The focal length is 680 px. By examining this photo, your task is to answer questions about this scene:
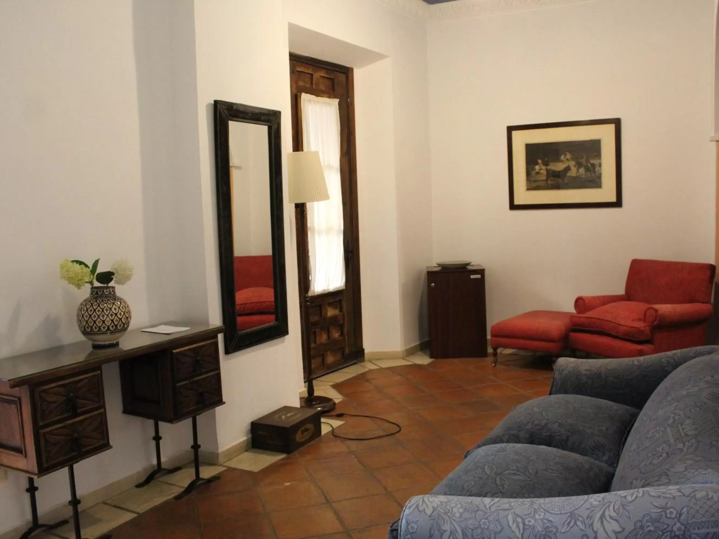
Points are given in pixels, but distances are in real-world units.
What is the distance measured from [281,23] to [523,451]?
10.9 feet

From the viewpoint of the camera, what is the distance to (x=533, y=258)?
6819 mm

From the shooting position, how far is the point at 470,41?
686cm

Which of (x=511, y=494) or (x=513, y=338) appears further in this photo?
(x=513, y=338)

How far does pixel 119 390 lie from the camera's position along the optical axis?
373cm

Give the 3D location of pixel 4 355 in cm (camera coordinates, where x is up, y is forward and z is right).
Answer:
(-40, 316, -162)

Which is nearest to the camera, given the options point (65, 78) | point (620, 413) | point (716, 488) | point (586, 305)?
point (716, 488)

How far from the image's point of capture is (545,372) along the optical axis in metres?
5.93

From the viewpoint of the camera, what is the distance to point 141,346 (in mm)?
3345

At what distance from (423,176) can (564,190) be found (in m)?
1.40

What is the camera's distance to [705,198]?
20.2 feet

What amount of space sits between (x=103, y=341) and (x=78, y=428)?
1.45 feet

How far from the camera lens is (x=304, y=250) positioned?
228 inches

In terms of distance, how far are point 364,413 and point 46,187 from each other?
8.78 feet

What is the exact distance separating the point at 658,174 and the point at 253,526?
4951 mm

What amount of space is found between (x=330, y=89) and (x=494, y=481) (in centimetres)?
465

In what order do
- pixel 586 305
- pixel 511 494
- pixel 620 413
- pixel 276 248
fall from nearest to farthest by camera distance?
pixel 511 494, pixel 620 413, pixel 276 248, pixel 586 305

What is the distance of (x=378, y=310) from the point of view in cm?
659

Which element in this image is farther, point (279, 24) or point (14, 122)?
point (279, 24)

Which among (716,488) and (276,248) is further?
(276,248)

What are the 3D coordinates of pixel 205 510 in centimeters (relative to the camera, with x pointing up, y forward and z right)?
(-122, 346, -78)

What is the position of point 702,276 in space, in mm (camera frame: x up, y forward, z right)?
(-59, 5632, 2852)

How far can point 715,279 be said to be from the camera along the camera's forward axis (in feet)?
19.7
